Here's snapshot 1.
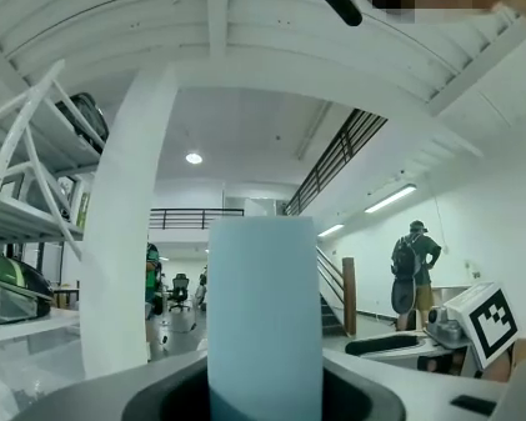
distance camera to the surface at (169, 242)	21 feet
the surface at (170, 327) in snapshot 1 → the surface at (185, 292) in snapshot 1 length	7 feet
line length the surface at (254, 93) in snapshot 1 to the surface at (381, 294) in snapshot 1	19 feet
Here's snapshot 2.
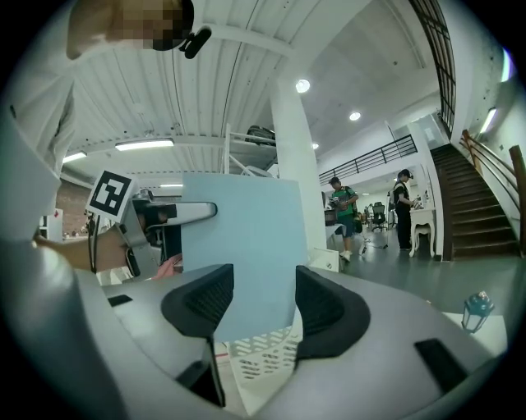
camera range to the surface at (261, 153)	4 feet
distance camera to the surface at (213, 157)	10 feet
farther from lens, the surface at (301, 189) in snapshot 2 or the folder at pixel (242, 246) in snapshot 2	the surface at (301, 189) in snapshot 2
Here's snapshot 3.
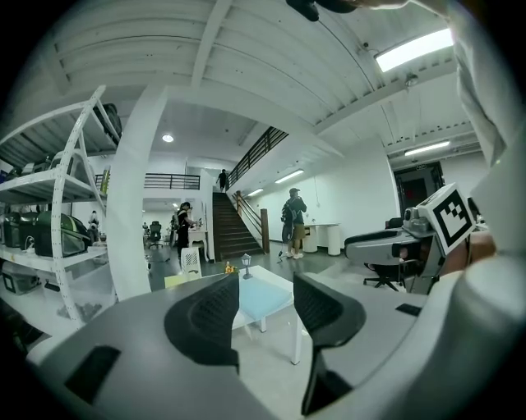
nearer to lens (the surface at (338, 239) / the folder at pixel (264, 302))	the folder at pixel (264, 302)
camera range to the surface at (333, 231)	8 feet
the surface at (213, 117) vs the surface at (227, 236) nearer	the surface at (227, 236)
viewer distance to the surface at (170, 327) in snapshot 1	9 feet
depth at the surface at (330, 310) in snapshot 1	10 feet
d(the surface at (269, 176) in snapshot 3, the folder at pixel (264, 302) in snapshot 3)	14 feet
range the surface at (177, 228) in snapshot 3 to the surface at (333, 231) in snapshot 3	12 feet
